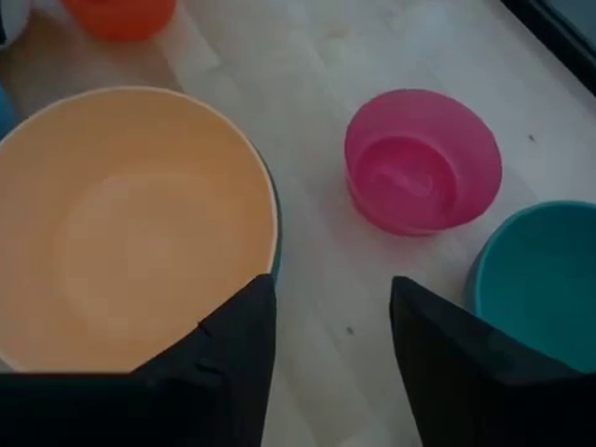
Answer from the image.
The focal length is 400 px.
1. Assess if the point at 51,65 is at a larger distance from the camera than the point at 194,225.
Yes.
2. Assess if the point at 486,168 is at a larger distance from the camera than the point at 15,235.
Yes.
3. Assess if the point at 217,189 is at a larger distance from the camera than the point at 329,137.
No.
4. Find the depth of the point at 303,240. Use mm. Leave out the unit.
315
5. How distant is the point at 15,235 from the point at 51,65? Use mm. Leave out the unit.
201
